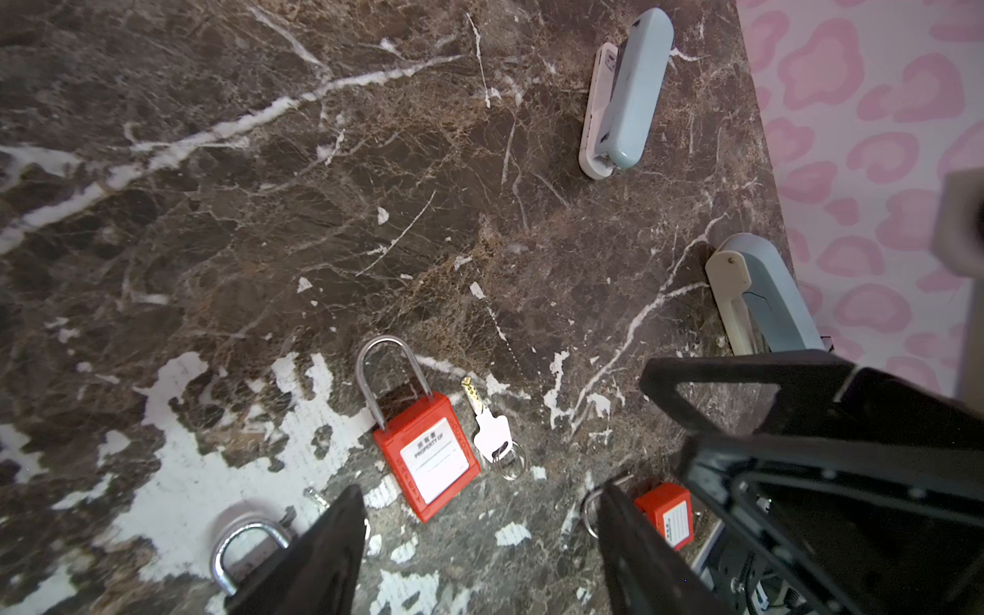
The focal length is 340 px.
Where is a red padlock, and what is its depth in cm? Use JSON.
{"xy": [425, 447], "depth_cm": 17.1}
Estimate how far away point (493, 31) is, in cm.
23.0
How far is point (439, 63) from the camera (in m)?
0.208
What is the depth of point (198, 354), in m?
0.144
